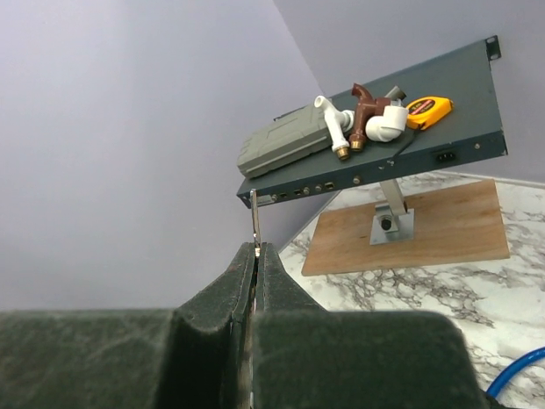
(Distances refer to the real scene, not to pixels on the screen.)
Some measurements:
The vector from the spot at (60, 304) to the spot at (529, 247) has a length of 0.962 meters.
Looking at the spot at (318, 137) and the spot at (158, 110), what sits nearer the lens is the spot at (318, 137).
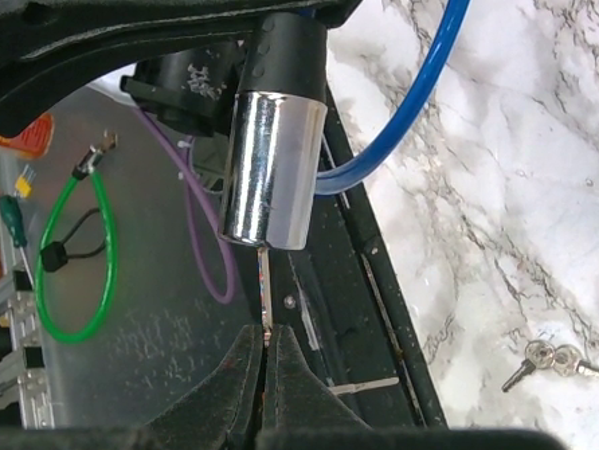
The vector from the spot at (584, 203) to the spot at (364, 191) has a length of 0.173 meters.
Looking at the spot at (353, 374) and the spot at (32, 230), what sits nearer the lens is the spot at (353, 374).
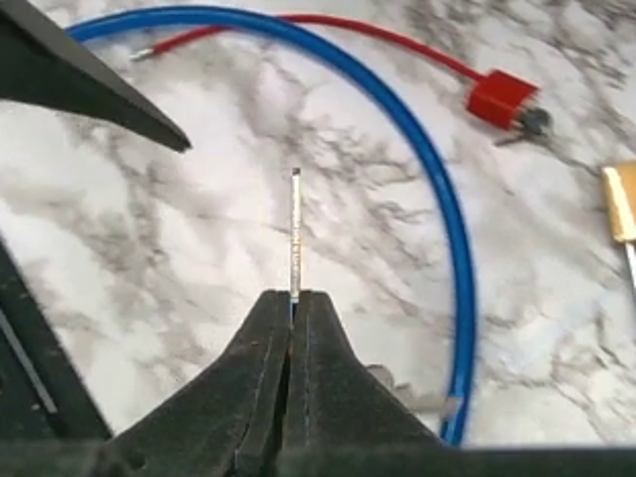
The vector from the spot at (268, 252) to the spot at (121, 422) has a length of 0.126 meters.
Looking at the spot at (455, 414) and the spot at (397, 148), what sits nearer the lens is the spot at (455, 414).
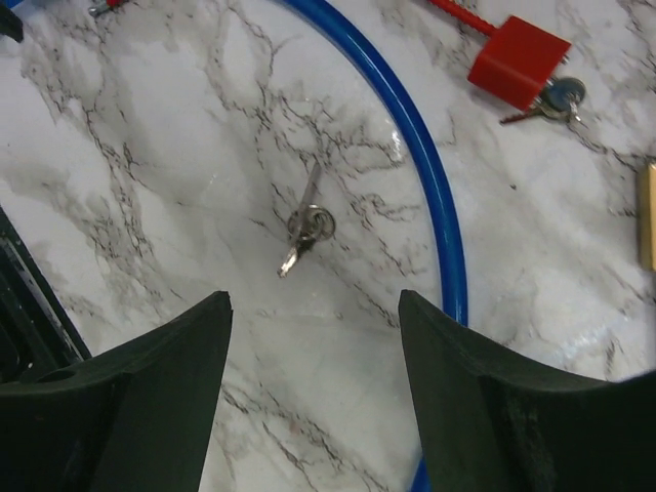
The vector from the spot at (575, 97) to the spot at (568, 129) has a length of 0.017 meters.
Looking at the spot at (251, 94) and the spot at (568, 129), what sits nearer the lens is the spot at (568, 129).
